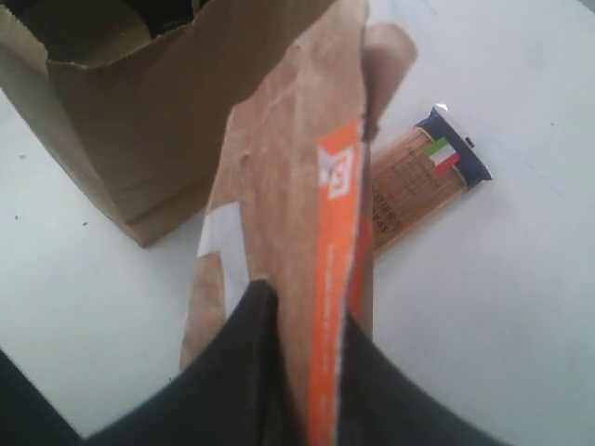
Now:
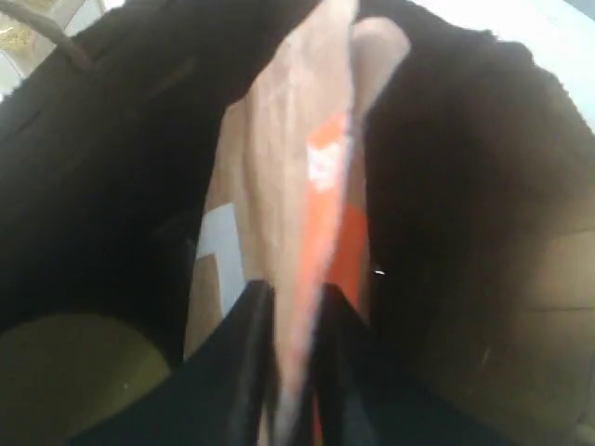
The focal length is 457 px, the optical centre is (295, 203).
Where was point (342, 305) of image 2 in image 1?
on the gripper
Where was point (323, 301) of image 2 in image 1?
on the gripper
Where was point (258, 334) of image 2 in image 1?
on the gripper
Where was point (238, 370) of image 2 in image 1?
on the gripper
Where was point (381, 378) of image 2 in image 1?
on the gripper
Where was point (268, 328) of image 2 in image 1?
on the gripper
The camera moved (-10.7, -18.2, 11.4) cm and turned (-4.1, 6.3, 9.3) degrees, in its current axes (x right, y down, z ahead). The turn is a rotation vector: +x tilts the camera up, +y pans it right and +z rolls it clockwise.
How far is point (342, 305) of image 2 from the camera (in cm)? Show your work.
Same point in image 1: it moves with the camera, so can't triangulate
Estimated depth ≈ 10.1 cm
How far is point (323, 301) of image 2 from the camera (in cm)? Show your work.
Same point in image 1: it moves with the camera, so can't triangulate
Estimated depth ≈ 10.2 cm
